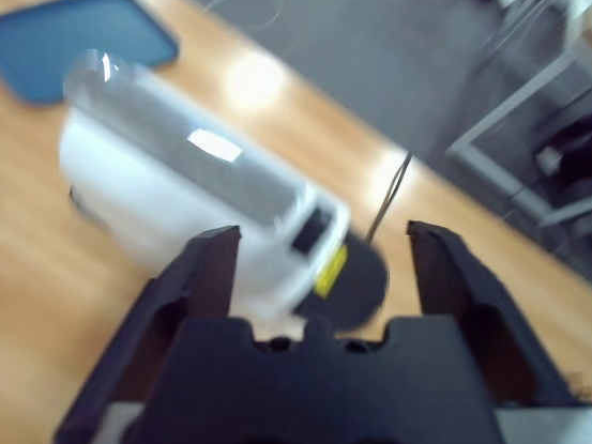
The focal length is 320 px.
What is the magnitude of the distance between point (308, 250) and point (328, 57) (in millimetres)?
1824

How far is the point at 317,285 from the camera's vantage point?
260mm

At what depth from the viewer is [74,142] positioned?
21.5cm

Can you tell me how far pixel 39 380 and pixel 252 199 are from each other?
301 mm

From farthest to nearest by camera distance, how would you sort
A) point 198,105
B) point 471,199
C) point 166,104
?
point 471,199
point 198,105
point 166,104

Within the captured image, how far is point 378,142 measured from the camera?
58.9 cm

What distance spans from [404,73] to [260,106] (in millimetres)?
1714

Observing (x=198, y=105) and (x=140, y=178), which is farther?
(x=198, y=105)

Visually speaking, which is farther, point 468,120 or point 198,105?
point 468,120

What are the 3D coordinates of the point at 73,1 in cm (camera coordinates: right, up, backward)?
(-33.4, 33.1, -50.8)

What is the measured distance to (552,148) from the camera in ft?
6.84

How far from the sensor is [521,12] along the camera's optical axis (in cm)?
252.5

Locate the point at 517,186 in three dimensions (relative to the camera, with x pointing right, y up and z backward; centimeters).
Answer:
(123.5, 19.9, -170.9)

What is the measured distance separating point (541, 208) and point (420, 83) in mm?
1010

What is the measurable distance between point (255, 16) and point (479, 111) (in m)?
1.46

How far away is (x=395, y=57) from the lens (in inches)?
77.75

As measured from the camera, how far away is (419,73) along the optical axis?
198.2 cm

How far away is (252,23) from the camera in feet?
5.61

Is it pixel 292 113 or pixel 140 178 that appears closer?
pixel 140 178

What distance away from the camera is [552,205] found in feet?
6.03

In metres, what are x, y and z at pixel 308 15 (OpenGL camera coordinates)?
(0.076, 1.168, -1.875)

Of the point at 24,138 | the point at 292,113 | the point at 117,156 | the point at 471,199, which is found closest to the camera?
the point at 117,156

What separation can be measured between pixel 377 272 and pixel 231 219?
0.14 meters
